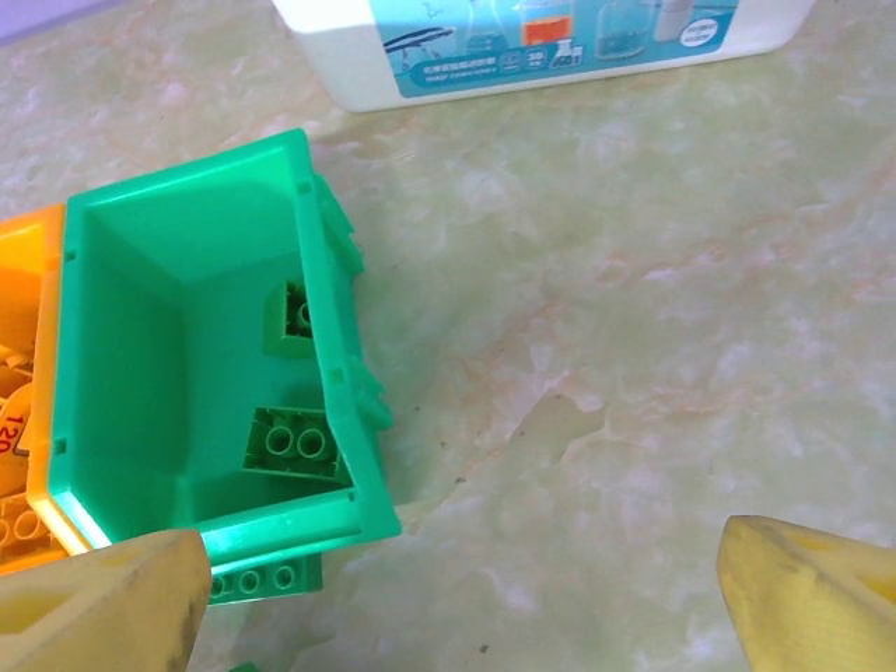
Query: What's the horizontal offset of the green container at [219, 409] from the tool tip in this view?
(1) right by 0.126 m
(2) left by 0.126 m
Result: 2
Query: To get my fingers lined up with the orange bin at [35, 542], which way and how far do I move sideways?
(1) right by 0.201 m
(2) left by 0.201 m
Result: 2
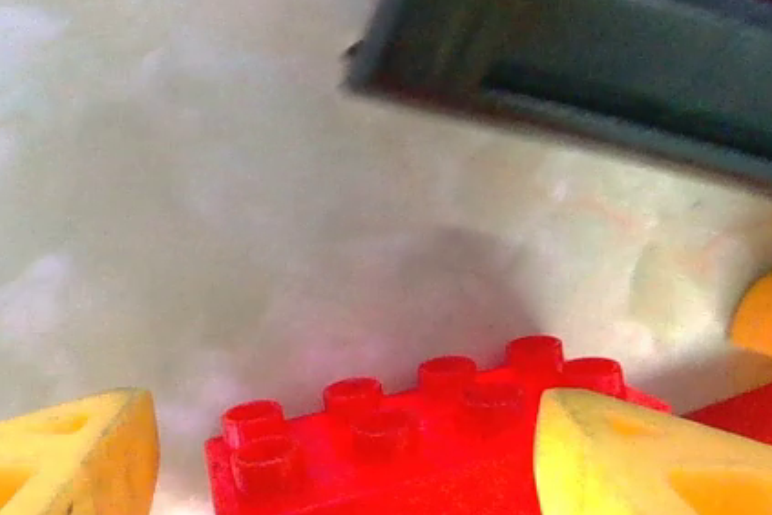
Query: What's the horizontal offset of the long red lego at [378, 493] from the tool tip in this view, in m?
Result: right by 0.005 m
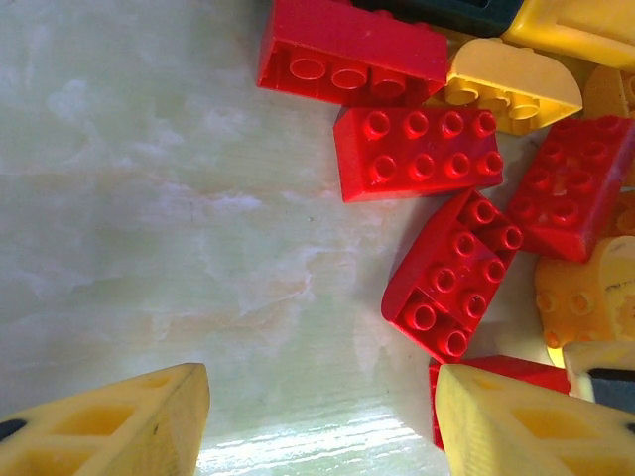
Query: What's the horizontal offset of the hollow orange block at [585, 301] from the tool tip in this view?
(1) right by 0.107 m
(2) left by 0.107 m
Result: 1
